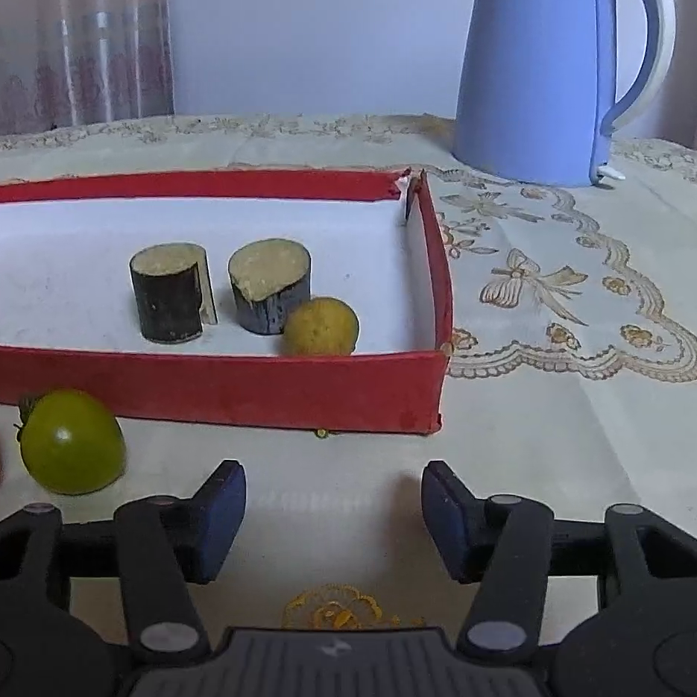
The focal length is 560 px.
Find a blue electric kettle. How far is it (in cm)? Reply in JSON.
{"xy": [540, 110], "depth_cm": 42.7}
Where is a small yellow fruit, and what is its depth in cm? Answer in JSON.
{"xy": [320, 326], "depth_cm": 20.9}
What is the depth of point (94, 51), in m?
1.111
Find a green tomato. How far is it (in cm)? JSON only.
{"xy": [71, 443], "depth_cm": 15.5}
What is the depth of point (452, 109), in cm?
107.1
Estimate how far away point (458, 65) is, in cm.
101.4
